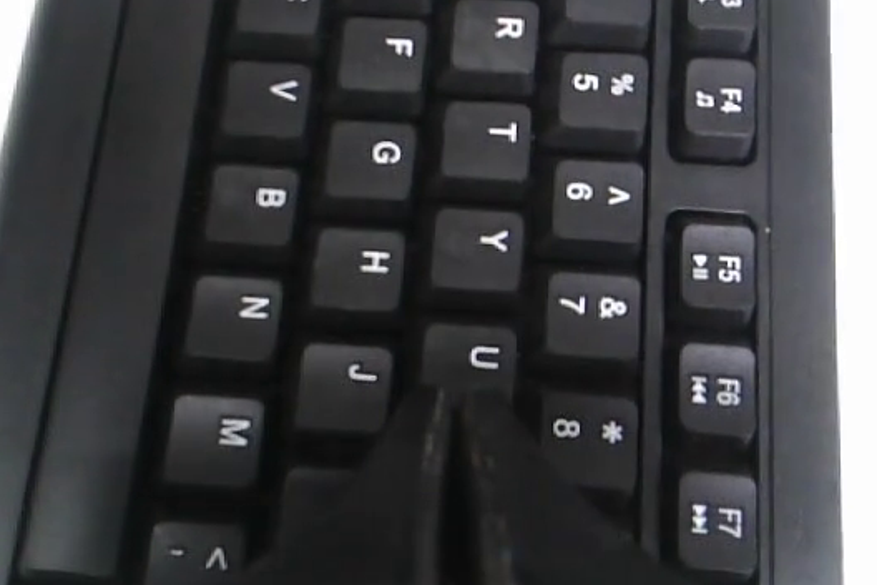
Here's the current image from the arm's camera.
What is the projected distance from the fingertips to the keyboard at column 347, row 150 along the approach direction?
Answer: approx. 3.5 cm
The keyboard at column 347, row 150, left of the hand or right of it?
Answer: left
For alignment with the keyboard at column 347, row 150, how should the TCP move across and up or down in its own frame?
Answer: left 1.7 cm / up 4.3 cm
